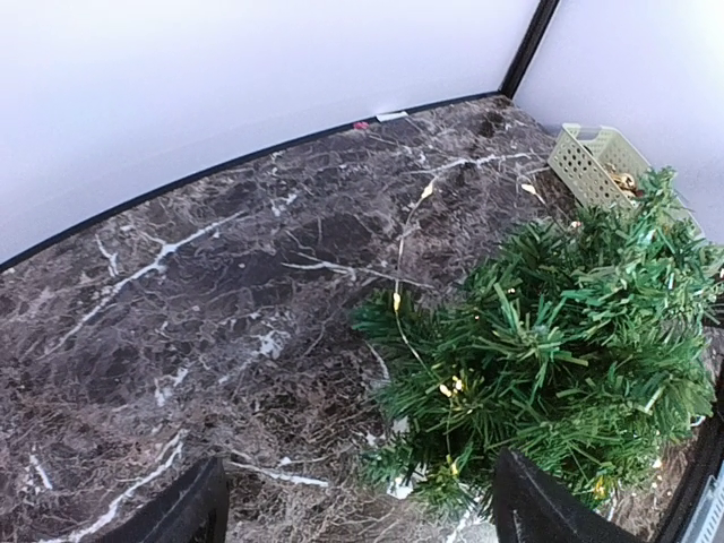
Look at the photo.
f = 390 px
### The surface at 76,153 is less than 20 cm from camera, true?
nope

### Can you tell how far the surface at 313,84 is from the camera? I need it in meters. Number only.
0.505

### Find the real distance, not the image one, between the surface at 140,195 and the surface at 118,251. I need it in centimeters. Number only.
10.3

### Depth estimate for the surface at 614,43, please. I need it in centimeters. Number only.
55.7

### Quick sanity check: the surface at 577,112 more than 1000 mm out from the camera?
nope

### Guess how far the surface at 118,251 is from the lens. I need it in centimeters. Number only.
38.6

